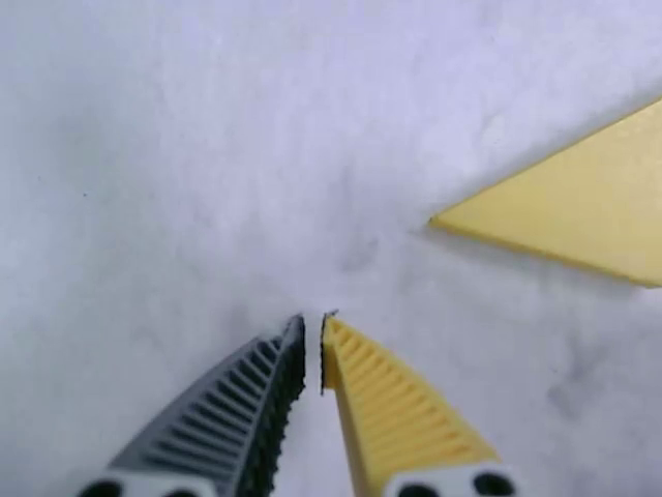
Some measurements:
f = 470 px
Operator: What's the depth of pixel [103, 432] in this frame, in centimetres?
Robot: Pixel [103, 432] sits about 13.6 cm away.
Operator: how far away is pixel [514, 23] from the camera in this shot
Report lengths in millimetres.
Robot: Roughly 140 mm from the viewpoint.
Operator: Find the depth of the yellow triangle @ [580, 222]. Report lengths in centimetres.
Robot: I'd say 12.7 cm.
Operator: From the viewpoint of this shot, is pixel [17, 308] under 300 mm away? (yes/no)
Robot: yes
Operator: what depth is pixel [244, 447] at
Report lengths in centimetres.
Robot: 8.6 cm from the camera.
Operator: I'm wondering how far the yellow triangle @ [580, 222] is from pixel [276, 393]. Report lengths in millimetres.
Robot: Estimated: 91 mm.
